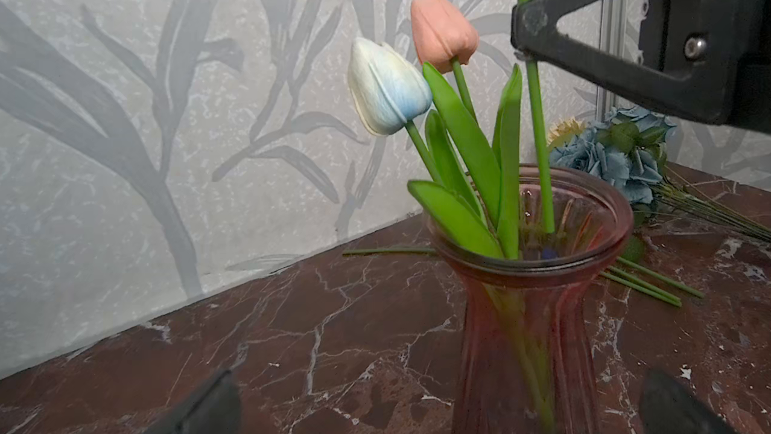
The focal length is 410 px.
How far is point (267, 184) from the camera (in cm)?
55.9
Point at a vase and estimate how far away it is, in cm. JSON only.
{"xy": [526, 364], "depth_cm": 19.6}
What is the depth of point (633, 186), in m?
0.53
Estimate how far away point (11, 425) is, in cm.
36.6
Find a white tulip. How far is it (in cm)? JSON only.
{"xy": [388, 94], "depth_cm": 18.0}
